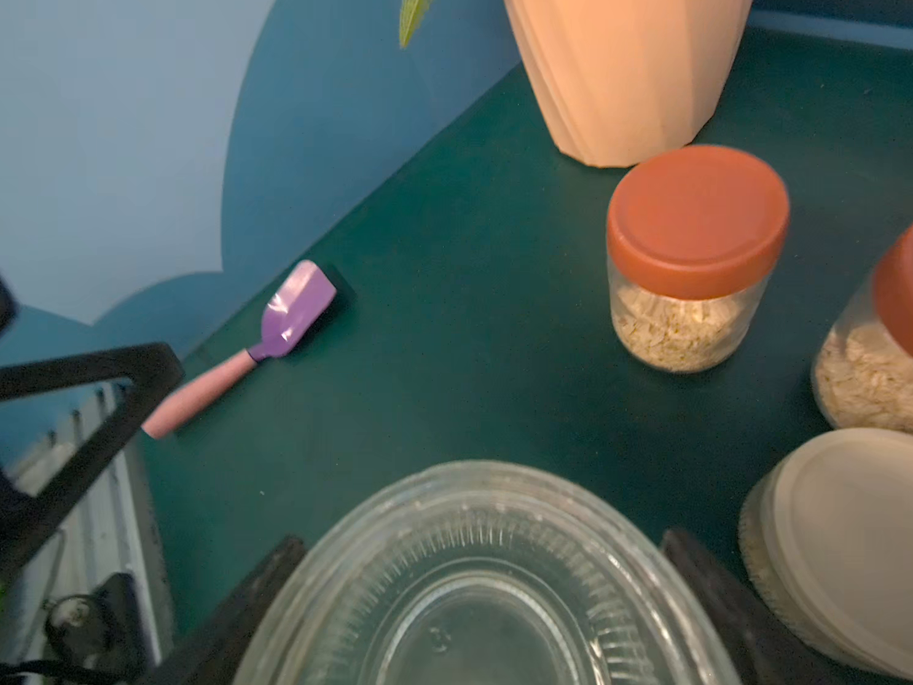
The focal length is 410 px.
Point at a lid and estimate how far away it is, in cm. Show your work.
Position in the image: (698, 221)
Edges: (697, 145), (697, 298)
Size in the image = 298 - 145 = 153 px
Real size ≈ 8.0 cm
Distance from the camera = focal length · real size / size in the image = 410 · 8.0 / 153 = 21.4 cm
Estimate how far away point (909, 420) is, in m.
0.180
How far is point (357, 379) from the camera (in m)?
0.360
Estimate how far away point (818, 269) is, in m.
0.284
